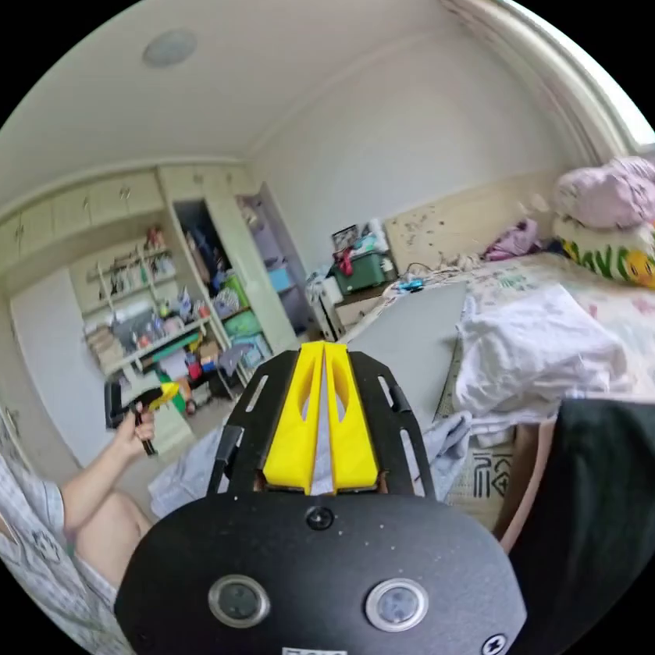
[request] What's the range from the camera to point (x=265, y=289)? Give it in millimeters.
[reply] 2870 mm
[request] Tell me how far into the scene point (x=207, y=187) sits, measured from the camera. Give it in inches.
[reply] 92.5 in
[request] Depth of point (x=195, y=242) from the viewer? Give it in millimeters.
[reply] 2351 mm
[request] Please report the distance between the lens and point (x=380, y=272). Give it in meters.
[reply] 2.236 m
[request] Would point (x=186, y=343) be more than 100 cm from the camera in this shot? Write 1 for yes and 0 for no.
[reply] 1
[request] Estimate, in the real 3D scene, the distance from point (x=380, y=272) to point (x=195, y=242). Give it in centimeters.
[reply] 223.7 cm
